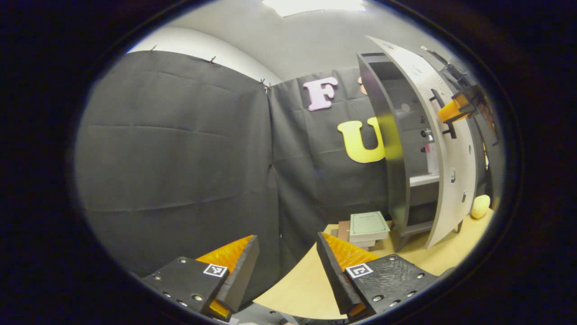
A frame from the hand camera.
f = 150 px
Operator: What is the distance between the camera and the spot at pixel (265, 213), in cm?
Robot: Somewhere near 90.9 cm.
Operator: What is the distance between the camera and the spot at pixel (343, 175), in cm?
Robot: Somewhere near 88.0 cm.
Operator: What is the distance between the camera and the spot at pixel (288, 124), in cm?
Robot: Somewhere near 108.8 cm.
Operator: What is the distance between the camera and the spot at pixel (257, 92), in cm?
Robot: Somewhere near 112.9 cm.
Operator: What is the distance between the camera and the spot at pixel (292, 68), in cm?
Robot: Somewhere near 222.5 cm.
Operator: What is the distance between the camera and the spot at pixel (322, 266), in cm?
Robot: Somewhere near 43.5 cm.
